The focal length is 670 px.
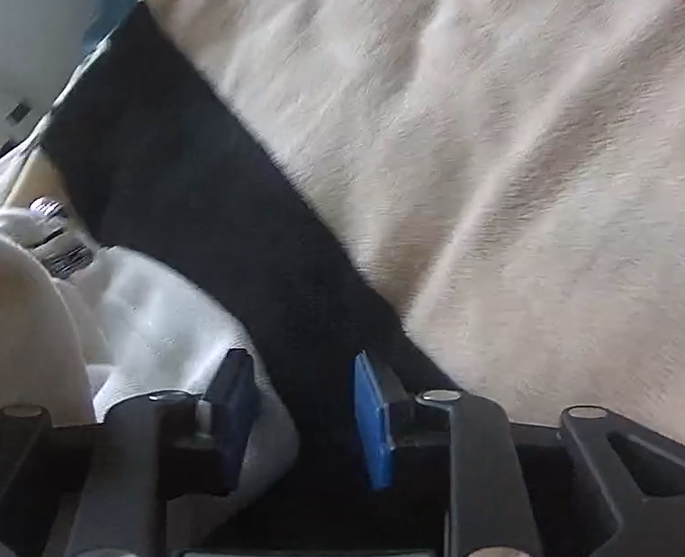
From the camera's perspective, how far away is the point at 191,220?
226 millimetres

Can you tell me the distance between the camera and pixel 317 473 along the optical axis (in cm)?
14.0

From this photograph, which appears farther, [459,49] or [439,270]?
[459,49]

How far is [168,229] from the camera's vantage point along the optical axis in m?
0.232

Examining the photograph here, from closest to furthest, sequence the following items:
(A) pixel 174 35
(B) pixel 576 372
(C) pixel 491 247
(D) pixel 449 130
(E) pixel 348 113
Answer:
(B) pixel 576 372 → (C) pixel 491 247 → (D) pixel 449 130 → (E) pixel 348 113 → (A) pixel 174 35

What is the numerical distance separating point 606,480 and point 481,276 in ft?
0.239

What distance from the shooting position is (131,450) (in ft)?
0.279

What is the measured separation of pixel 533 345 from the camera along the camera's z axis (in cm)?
13.1

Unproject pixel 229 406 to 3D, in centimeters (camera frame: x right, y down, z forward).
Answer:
(-1.8, 2.1, 10.7)

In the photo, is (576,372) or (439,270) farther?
(439,270)

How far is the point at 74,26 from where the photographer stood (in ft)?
4.207

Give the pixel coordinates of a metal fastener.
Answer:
(66, 254)

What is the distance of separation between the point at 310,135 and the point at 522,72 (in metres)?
0.075

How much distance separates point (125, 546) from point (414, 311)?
0.324 feet

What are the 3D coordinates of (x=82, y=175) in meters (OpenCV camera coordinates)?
(-0.120, -0.046, 0.292)

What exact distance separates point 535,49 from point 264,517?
0.139m

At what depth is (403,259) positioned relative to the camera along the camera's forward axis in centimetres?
16.4

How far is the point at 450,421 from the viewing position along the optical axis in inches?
3.83
